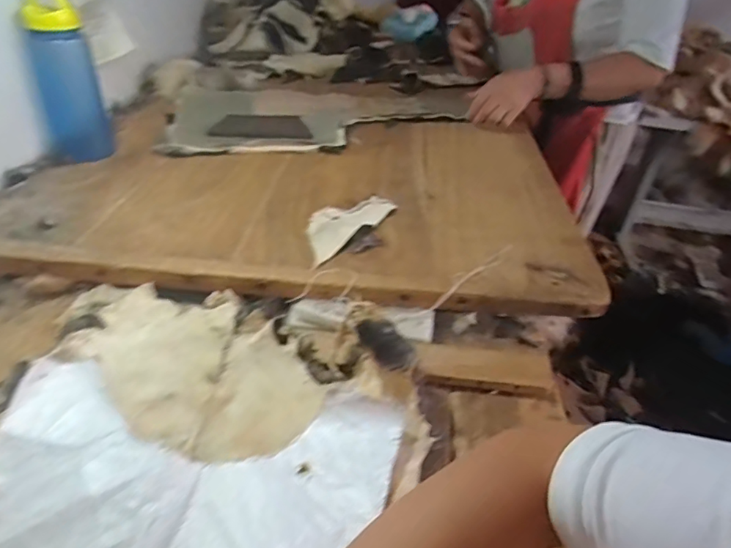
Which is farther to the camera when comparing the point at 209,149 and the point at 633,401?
the point at 633,401

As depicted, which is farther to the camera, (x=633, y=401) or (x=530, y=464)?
(x=633, y=401)

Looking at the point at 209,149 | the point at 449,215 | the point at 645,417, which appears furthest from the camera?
the point at 645,417

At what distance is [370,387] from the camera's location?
48.8 cm

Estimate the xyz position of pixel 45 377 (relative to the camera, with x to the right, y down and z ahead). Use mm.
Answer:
(-271, 88, 449)

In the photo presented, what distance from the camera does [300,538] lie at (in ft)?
1.193

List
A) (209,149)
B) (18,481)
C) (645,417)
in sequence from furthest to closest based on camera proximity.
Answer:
1. (645,417)
2. (209,149)
3. (18,481)

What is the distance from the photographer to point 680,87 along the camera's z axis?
1.871m

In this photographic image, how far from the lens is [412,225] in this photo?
0.683m

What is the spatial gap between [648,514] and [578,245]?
1.593ft

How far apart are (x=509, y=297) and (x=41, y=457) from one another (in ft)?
1.467

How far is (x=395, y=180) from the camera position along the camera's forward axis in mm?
798

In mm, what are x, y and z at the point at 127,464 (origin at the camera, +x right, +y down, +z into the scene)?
(-181, 145, 403)

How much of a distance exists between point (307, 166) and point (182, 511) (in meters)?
0.545

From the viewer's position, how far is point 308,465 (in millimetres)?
415

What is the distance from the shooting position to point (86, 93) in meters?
0.762

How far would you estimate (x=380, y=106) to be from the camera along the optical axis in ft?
3.432

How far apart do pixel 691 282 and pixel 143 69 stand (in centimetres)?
231.0

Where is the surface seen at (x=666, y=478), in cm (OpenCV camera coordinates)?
(12.1, 8.2, 21.0)

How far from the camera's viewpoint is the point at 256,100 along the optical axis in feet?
3.293

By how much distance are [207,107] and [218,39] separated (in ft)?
1.412

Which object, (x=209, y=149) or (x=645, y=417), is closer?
(x=209, y=149)

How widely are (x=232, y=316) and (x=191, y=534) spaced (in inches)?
8.56
